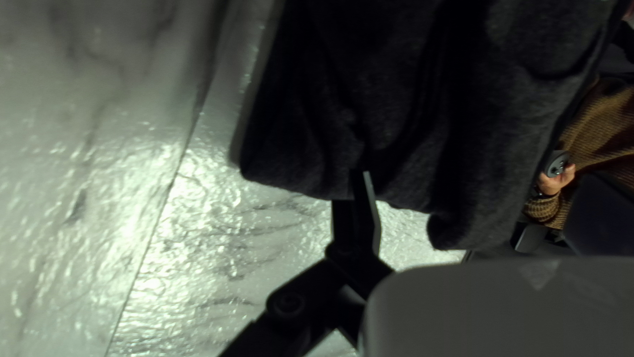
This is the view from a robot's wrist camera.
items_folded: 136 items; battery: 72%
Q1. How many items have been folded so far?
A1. 136 items have been folded so far.

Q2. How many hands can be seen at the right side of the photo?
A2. One hand.

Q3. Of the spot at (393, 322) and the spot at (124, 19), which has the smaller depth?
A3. Going with the spot at (393, 322).

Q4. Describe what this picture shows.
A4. A black gripper reaches toward a piece of dark fabric over a shiny, pale marbled surface, with part of a person in a brown top at the right edge.

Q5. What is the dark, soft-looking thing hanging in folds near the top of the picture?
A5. It is a piece of dark grey or black fabric.

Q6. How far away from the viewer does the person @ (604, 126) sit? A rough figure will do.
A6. I'd say 105 cm.

